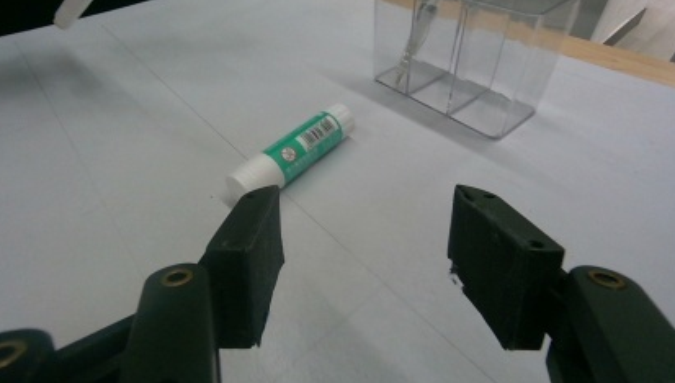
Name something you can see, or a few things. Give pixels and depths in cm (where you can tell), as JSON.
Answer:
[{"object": "glue stick", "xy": [291, 153], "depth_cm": 21.8}, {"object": "clear box", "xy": [479, 53]}]

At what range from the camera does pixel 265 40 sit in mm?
396

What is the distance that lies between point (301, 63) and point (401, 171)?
180 mm

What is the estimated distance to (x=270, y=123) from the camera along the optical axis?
0.282 meters

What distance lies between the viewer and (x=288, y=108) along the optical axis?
29.5 centimetres

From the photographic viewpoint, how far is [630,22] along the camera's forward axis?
168.5 cm

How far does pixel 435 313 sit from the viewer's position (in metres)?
0.166

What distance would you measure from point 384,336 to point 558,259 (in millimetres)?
107

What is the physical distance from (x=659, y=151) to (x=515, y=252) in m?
0.245

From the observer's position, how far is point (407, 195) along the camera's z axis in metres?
0.220

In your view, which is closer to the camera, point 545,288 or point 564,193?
point 545,288

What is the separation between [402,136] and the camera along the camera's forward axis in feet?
0.856

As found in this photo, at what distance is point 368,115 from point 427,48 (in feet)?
0.211

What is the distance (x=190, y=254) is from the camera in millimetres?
197

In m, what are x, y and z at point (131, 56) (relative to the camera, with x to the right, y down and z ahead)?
(-0.223, -0.146, 0.381)

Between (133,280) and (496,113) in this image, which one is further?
(496,113)

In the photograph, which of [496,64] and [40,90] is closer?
[496,64]

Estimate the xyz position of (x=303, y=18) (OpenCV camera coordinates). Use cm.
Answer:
(-4.2, -21.1, 43.3)
